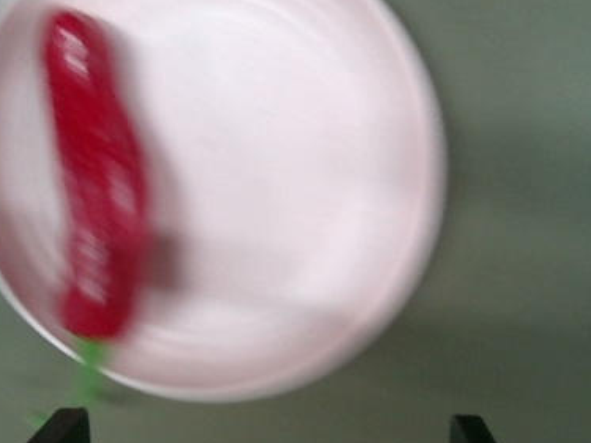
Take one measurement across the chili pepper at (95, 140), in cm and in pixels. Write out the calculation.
Real span ≈ 13.9 cm
Edges: (88, 18), (108, 345)
Apparent span = √((108 - 88)² + (345 - 18)²) = 328 px
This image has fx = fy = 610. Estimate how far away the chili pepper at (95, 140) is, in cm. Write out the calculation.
Depth = focal length × real span / apparent span = 610 × 13.9 / 328 = 25.9 cm
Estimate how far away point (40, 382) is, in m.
0.30
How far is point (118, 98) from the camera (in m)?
0.26
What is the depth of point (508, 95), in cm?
25.4
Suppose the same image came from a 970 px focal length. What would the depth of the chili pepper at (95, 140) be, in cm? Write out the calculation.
Depth = focal length × real span / apparent span = 970 × 13.9 / 328 = 41.1 cm
